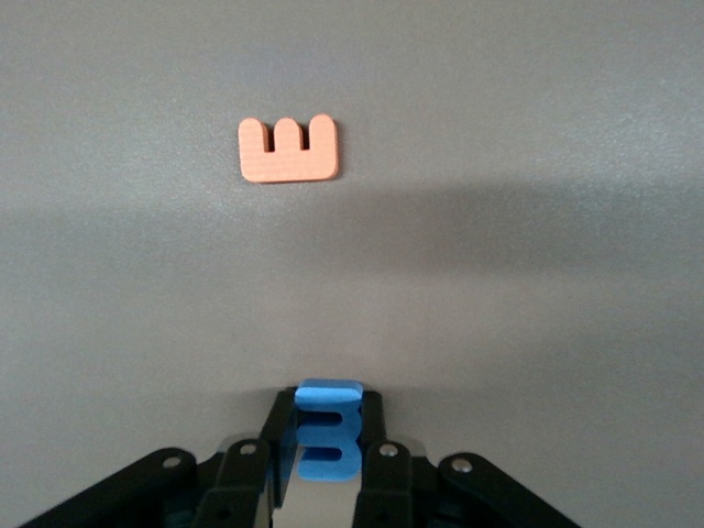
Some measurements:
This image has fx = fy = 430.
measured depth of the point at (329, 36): 13.9 cm
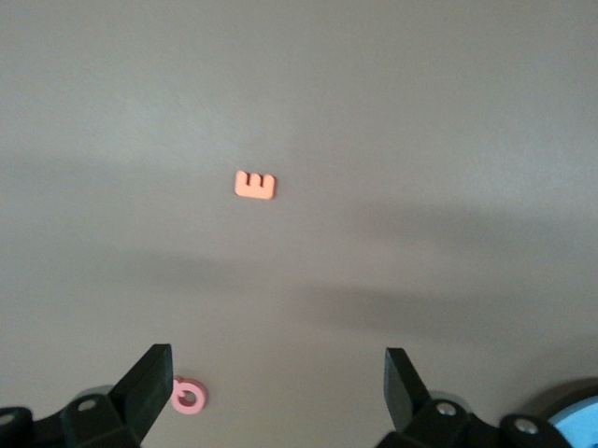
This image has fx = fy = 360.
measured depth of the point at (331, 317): 32.8 cm
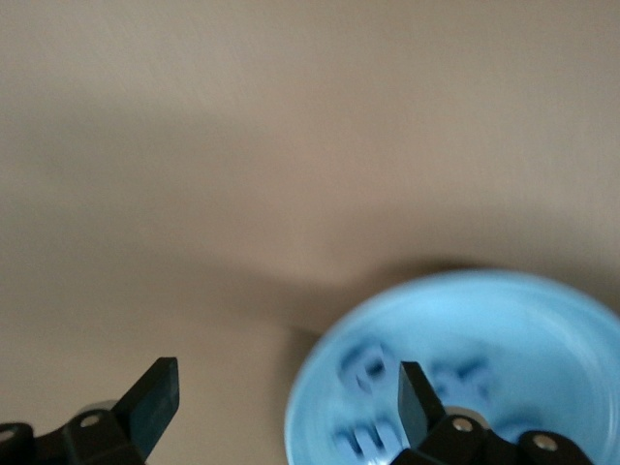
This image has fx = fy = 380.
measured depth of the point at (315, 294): 21.4 cm
